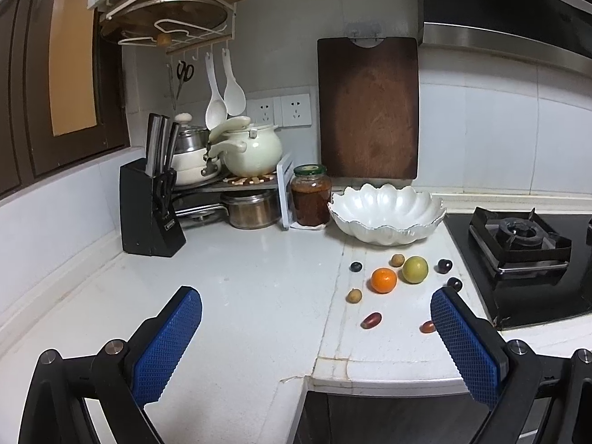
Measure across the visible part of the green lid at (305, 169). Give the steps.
True span ≈ 7.9 cm
Edges: (293, 171), (325, 168)
Span in the image = √((325 − 293)² + (171 − 168)²) = 32 px
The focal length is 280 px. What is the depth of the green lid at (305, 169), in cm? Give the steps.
Depth = focal length × true span ÷ span in the image = 280 × 7.9 ÷ 32 = 69.1 cm
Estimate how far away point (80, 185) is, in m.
0.494
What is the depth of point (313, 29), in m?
0.659
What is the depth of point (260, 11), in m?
0.658
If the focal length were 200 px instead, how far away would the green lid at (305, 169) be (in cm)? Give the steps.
Depth = focal length × true span ÷ span in the image = 200 × 7.9 ÷ 32 = 49.4 cm
